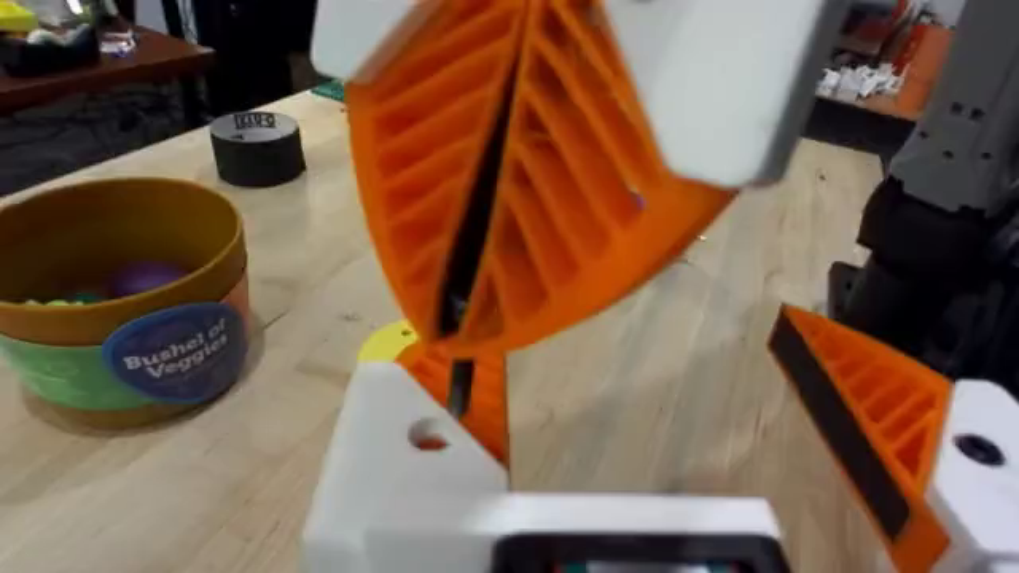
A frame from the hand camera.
**Question:** Grasp planning: width of the black tape roll? No need to be exact.
**Answer:** Roughly 9 cm.

**Question:** Camera-to-reddish-brown side table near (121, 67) range? No need to be exact.
**Answer:** Roughly 120 cm.

**Question:** how far away is the black tape roll from the camera in this shot
No need to be exact.
**Answer:** Roughly 57 cm.

